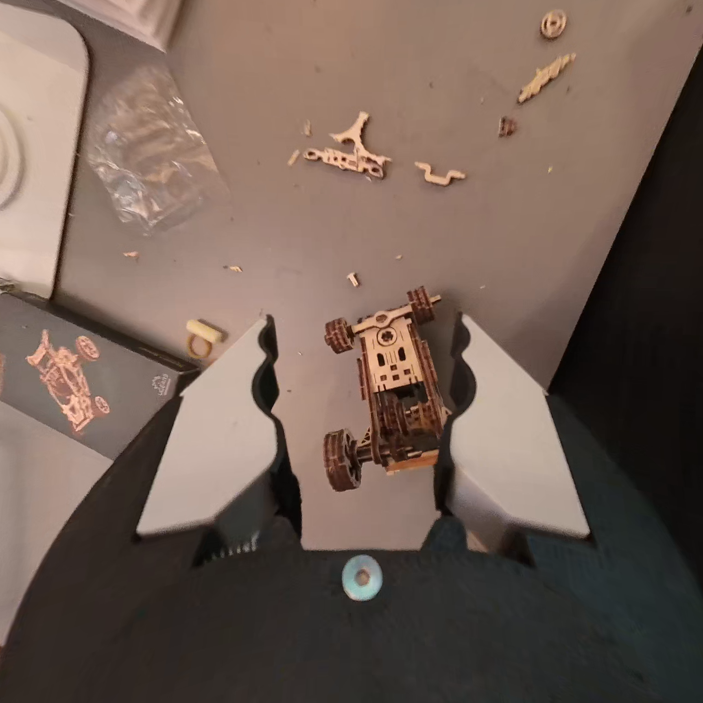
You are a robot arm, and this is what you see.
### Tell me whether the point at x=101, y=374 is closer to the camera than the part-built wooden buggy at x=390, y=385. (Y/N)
N

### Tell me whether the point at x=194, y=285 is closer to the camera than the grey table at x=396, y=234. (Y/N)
N

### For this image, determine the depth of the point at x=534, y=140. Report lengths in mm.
about 195 mm

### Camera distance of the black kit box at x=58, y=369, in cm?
about 26.2 cm

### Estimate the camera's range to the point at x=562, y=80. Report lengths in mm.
about 188 mm

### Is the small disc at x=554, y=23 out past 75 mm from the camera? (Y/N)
Y

